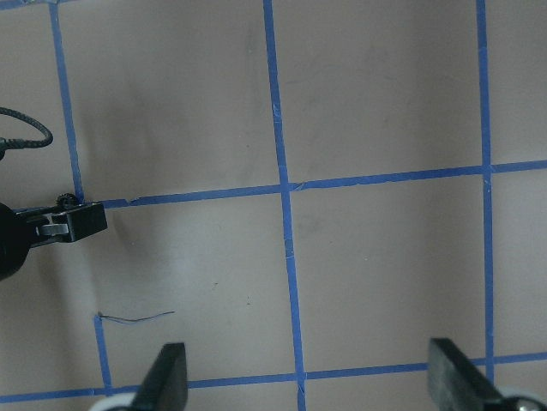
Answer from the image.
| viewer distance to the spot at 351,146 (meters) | 0.468 |
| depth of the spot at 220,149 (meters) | 0.471 |
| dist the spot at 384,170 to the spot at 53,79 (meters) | 0.401 |
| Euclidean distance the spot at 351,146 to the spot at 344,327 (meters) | 0.223 |
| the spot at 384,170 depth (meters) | 0.471 |
